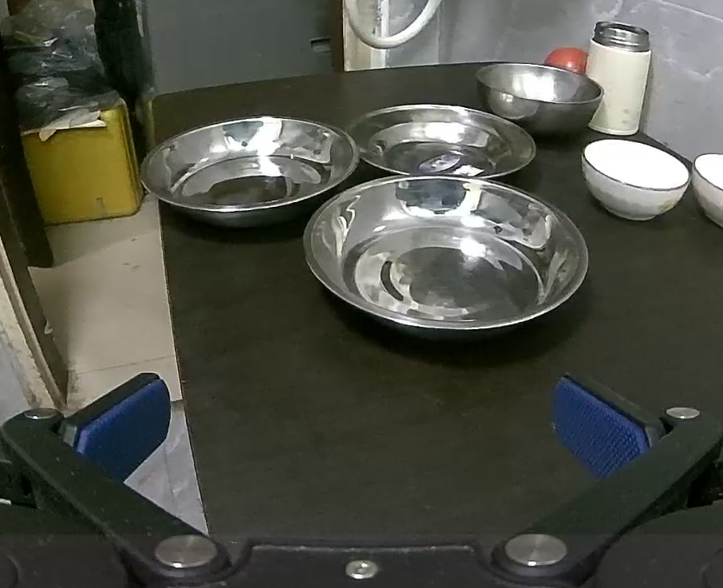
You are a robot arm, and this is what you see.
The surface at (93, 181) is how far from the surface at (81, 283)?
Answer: 0.359 m
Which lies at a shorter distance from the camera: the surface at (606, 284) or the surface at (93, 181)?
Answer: the surface at (606, 284)
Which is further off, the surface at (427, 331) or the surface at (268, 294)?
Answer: the surface at (268, 294)
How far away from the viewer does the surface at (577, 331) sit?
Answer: 0.324 m
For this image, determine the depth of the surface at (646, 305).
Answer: 0.341 m
